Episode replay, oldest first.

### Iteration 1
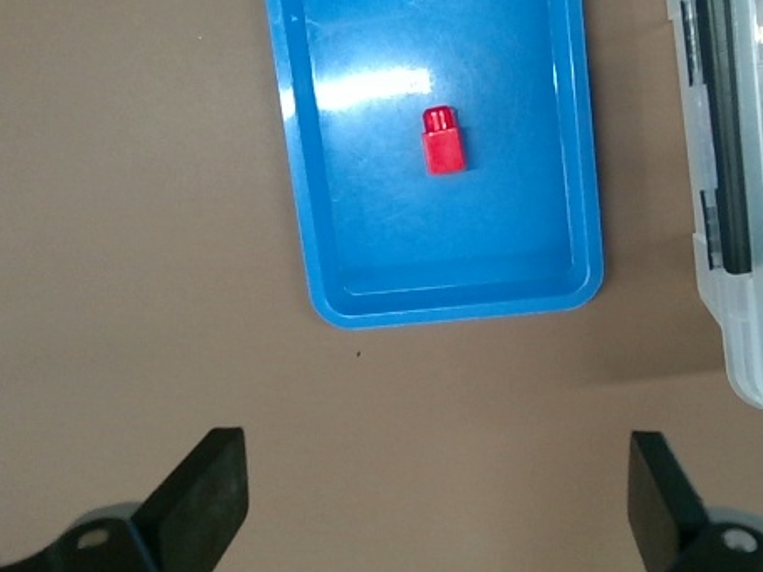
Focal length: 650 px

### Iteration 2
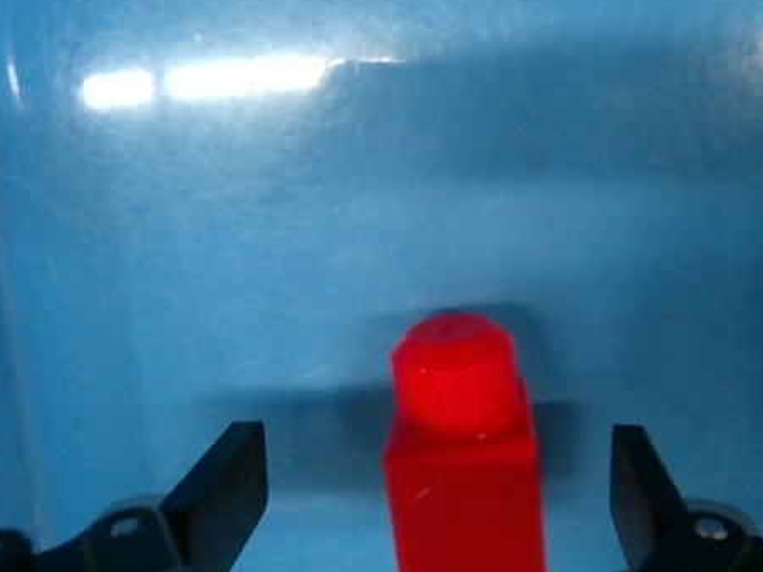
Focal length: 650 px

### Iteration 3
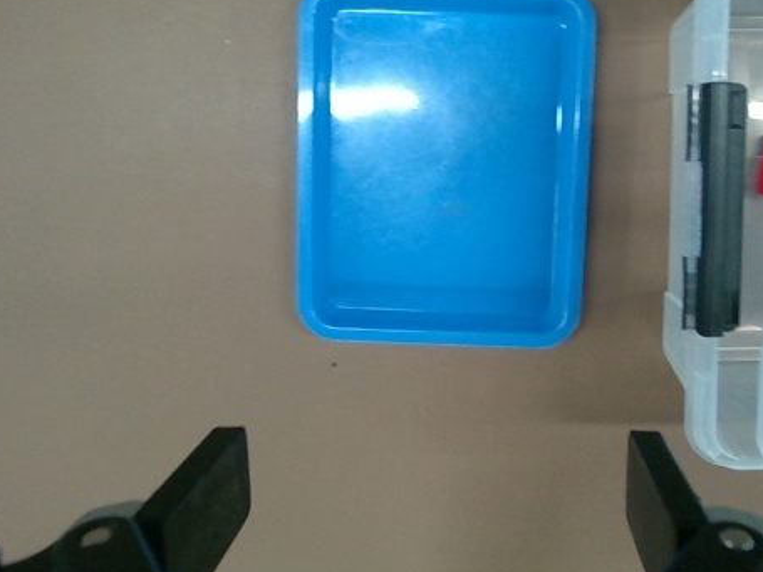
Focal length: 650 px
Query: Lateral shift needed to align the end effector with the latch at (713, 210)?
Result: Something like 17.3 cm to the right.
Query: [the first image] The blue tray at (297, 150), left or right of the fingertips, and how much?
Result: Should be 14.9 cm to the left.
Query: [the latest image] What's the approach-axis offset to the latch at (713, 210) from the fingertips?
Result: 29.1 cm.
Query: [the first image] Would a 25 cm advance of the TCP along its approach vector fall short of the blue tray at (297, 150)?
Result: yep
